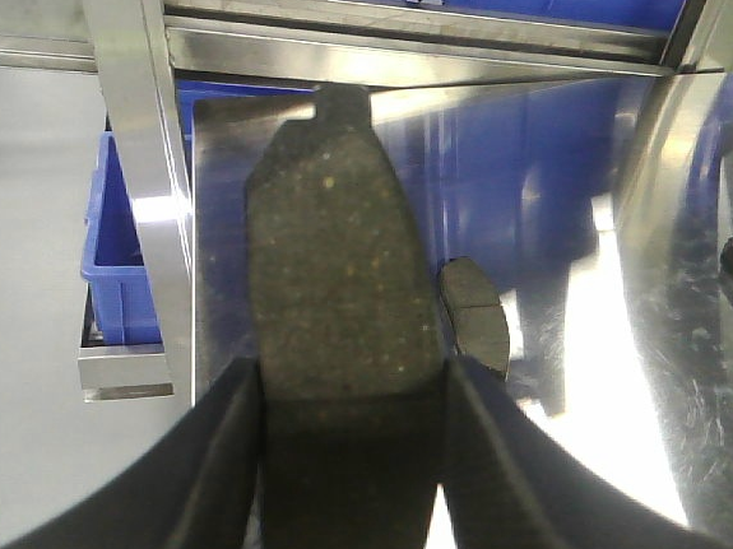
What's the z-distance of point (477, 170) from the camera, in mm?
The distance from the camera to point (477, 170) is 546 mm.
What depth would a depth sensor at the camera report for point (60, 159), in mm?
Point (60, 159) appears at a camera distance of 1941 mm.
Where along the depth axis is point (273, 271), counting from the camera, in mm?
From the viewpoint of this photo, point (273, 271) is 111 mm away.
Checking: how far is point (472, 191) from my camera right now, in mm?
Point (472, 191) has a depth from the camera of 524 mm.
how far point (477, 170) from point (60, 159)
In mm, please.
The Euclidean distance from point (477, 170) to point (60, 159) measures 1770 mm.
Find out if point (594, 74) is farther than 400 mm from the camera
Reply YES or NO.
YES
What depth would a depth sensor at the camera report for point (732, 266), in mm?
From the look of it, point (732, 266) is 473 mm from the camera.
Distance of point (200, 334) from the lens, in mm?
The range from the camera to point (200, 334) is 396 mm.
